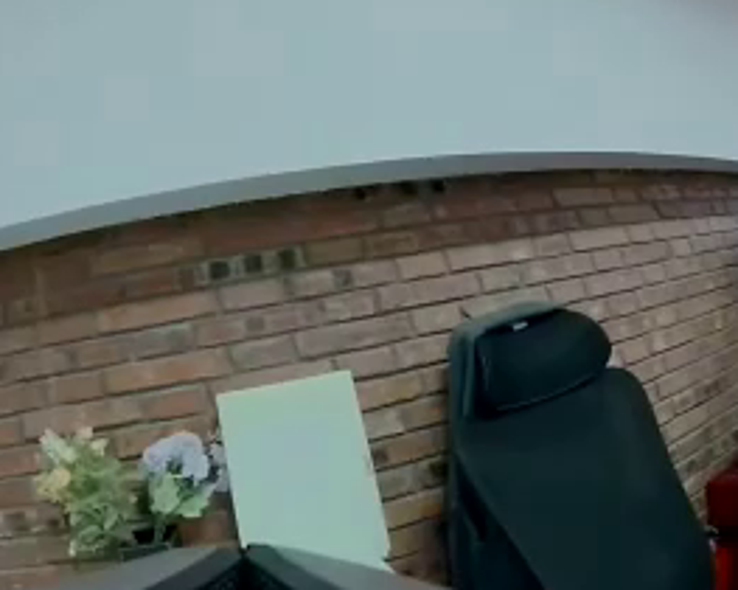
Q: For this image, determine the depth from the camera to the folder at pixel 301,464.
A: It's 66.0 cm away.
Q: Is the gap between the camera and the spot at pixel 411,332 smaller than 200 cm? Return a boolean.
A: true
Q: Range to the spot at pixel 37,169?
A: 56.1 cm.
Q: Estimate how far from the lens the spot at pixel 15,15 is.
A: It's roughly 60.1 cm from the lens.
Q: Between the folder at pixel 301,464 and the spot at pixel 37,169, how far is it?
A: It comes to 67.9 cm.
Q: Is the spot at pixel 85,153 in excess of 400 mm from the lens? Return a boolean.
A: true
